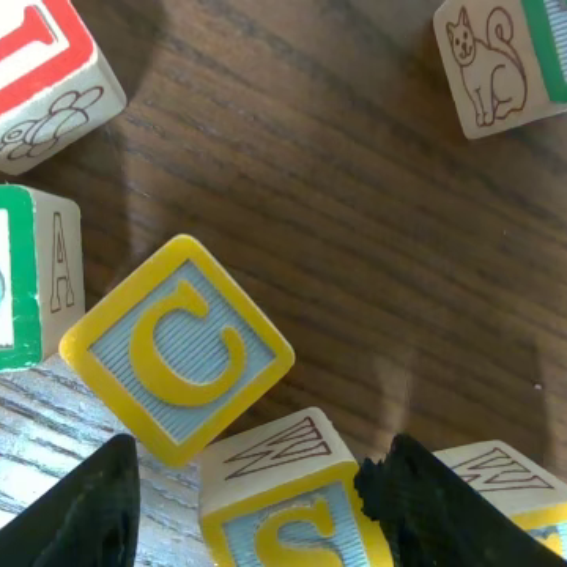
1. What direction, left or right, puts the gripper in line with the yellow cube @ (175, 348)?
My answer: left.
